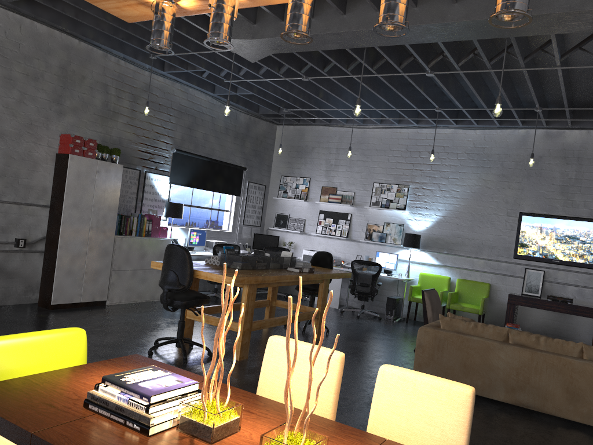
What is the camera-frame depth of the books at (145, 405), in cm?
186.0
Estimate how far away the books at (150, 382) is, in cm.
186.0
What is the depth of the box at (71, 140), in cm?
682.8
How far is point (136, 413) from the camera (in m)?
1.838
